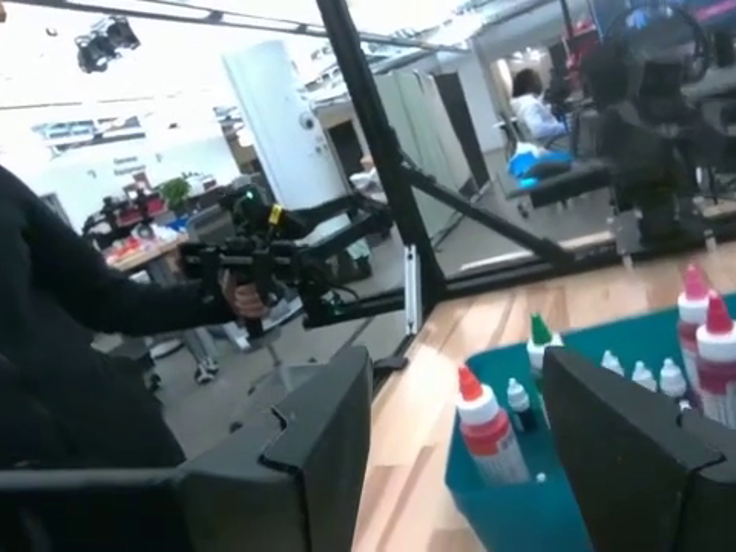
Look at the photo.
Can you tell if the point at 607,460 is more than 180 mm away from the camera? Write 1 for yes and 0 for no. 0
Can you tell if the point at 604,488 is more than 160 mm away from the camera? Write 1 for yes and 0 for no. 0
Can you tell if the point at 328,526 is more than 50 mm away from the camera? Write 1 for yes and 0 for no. 1
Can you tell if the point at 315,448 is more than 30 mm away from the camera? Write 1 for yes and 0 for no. 1
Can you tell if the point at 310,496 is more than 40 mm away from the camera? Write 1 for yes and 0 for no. 1
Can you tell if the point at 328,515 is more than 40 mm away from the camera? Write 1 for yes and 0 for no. 1
